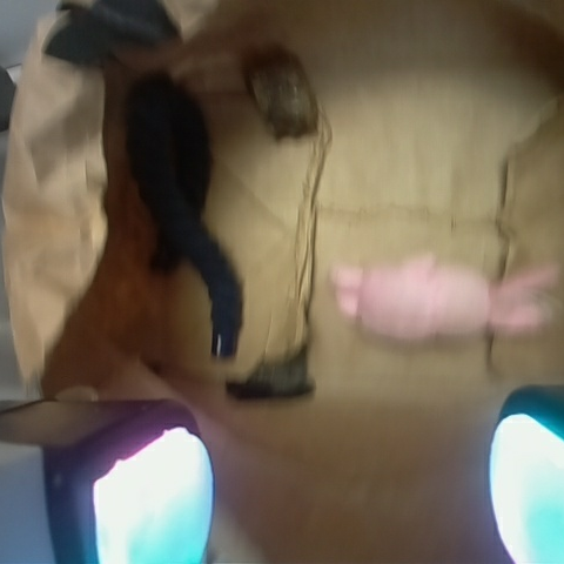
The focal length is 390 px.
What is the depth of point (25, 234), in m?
0.12
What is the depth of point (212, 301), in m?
0.21
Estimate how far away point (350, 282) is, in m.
0.20
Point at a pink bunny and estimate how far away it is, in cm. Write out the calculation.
Pixel: (416, 300)
Edges: (338, 303), (545, 289)
Size in pixels = sqrt((545 - 338)**2 + (303 - 289)**2) = 207 px
Physical size ~ 10.3 cm
Depth = focal length * physical size / size in pixels = 390 * 10.3 / 207 = 19.4 cm
